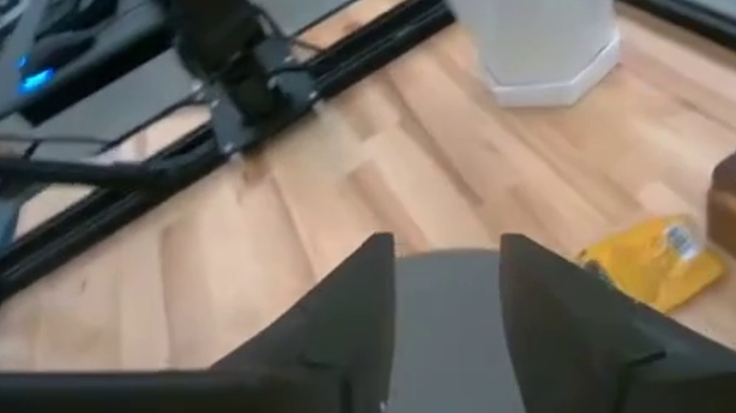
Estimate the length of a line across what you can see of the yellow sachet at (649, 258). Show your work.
Actual size ≈ 5.7 cm
Opposite edges: (630, 228), (677, 303)
Size in pixels = √((677 - 630)² + (303 - 228)²) = 89 px
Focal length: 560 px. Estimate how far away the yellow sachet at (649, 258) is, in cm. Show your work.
Depth = focal length × actual size / size in pixels = 560 × 5.7 / 89 = 35.9 cm
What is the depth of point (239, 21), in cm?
54.7
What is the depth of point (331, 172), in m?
0.543
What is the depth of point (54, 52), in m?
0.859
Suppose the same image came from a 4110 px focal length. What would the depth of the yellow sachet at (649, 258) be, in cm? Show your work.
Depth = focal length × actual size / size in pixels = 4110 × 5.7 / 89 = 263.2 cm
